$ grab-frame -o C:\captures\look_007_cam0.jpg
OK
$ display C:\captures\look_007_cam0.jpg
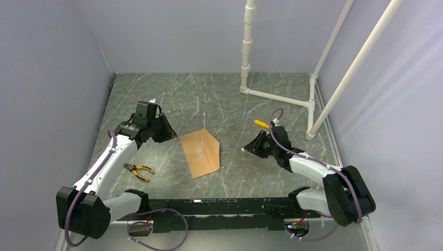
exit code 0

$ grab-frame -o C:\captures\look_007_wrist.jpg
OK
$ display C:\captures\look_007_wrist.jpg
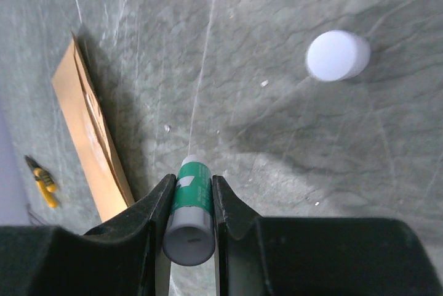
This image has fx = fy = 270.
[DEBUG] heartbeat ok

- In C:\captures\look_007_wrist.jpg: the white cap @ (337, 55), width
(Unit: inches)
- 0.8 in
